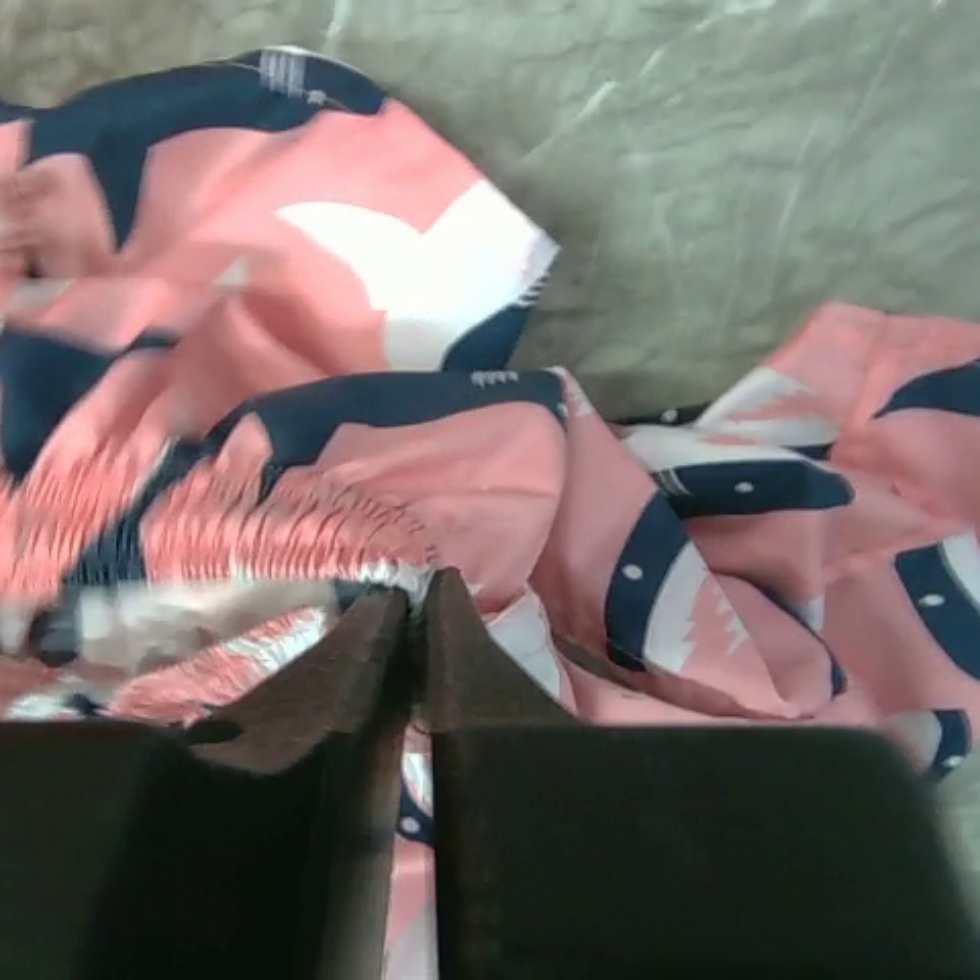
[request] For alignment with the cloth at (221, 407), what lateral step should the arm take?
A. left 5 centimeters
B. right 5 centimeters
[reply] A
[request] How far past the fingertips, in the pointing direction, is the cloth?
A. 5 centimeters
B. 3 centimeters
[reply] A
